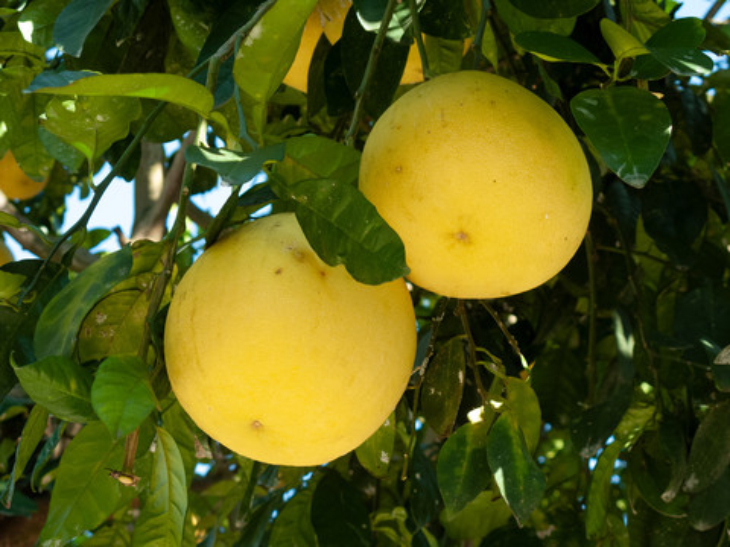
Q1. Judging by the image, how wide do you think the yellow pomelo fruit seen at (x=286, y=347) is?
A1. 13.3cm

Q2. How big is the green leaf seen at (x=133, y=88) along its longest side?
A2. 9.6cm

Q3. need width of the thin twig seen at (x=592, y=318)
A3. 0.5cm

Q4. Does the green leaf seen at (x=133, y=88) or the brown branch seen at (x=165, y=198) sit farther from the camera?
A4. the brown branch

